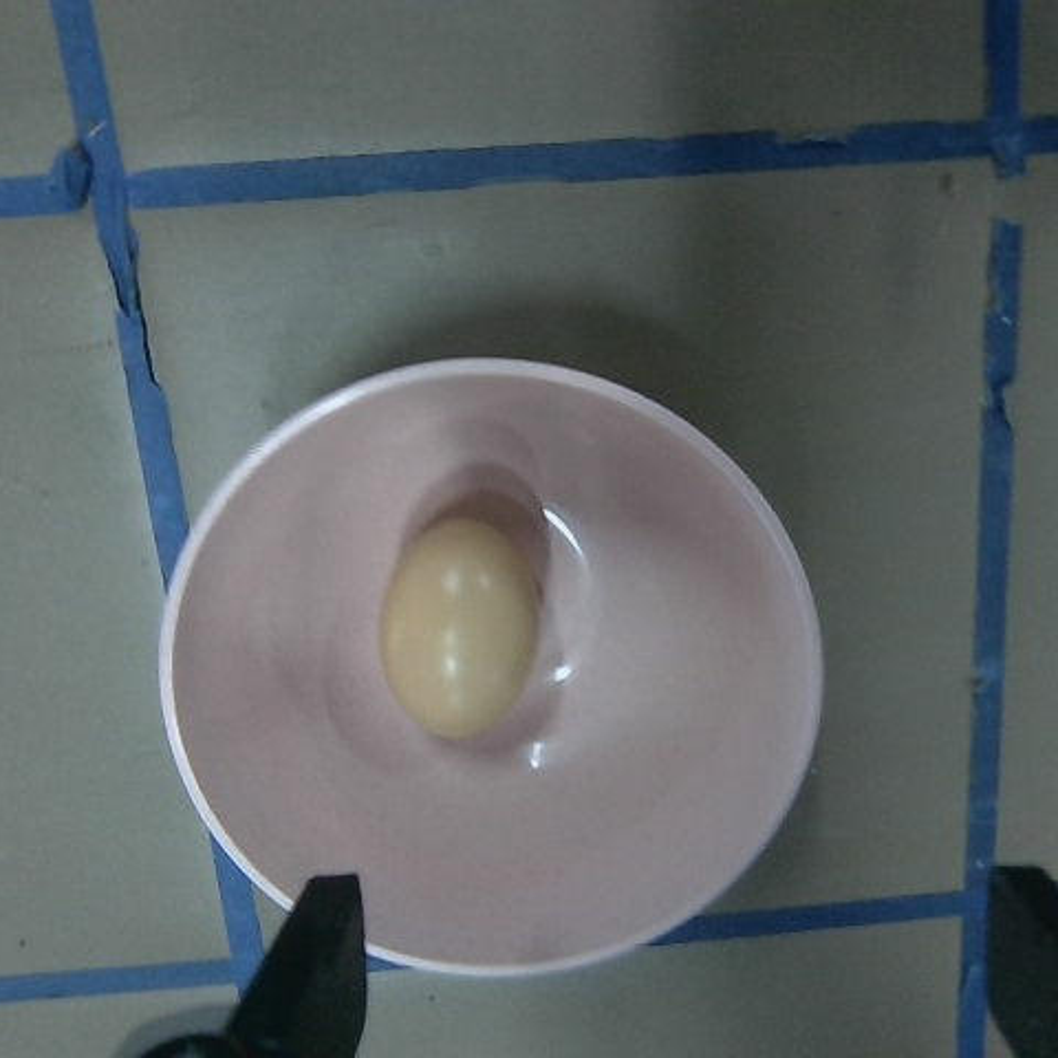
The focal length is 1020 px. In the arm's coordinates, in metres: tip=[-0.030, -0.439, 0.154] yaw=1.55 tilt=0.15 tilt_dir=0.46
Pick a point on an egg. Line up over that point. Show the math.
Egg: pixel (461, 596)
Spot straight below the gripper: (600, 617)
Offset right in the picture ≈ -0.036 m
Offset up in the picture ≈ 0.017 m
Picture right, in the arm's axes = (cos(yaw), sin(yaw)) = (cos(1.55), sin(1.55)) = (0.021, 1.000)
Picture up, in the arm's axes = (-sin(yaw), cos(yaw)) = (-1.000, 0.021)
Move = offset right * picture right + offset up * picture up = -0.036 * (0.021, 1.000) + 0.017 * (-1.000, 0.021) = (-0.018, -0.036) m
New position = tip + move = (-0.030, -0.439) + (-0.018, -0.036) = (-0.048, -0.475) m
Length of the move = sqrt((-0.018)^2 + (-0.036)^2) = 0.040 m
Lined up before moving (within 0.02 m)? 0.040 >= 0.02, so no
